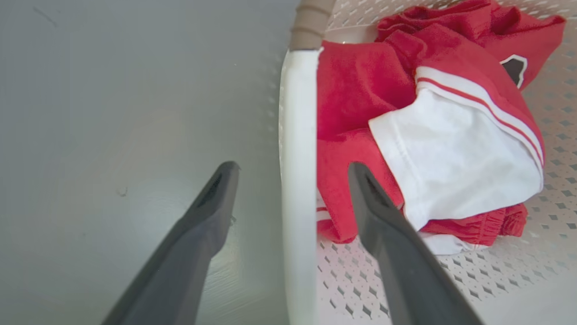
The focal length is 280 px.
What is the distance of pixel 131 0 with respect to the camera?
0.597ft

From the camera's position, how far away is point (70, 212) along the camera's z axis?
0.207 meters

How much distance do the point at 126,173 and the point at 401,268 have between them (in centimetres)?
21.0

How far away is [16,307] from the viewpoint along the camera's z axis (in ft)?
0.696

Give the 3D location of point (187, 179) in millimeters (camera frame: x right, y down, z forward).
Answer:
(-82, 14, 225)

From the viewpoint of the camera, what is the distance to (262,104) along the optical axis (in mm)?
223

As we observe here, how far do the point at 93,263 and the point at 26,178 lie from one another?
0.270 feet

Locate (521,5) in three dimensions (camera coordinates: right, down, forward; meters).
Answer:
(0.167, -0.112, 0.192)

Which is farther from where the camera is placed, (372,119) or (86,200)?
(86,200)

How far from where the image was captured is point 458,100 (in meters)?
0.161

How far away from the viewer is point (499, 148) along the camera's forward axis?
0.575 ft

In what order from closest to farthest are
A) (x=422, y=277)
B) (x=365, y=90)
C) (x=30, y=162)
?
(x=422, y=277) → (x=365, y=90) → (x=30, y=162)

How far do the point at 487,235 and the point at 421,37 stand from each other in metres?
0.152

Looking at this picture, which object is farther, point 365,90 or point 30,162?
point 30,162

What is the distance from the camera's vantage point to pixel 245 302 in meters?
0.277

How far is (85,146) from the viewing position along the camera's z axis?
199mm

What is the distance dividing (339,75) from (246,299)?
23.0 cm

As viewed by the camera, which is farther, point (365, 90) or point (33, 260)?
point (33, 260)

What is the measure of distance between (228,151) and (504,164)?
0.638ft

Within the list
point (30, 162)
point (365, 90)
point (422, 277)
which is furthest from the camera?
point (30, 162)

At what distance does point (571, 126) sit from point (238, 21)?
27.6 cm

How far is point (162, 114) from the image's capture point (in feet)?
0.682

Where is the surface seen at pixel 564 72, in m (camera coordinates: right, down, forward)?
(0.221, -0.072, 0.216)
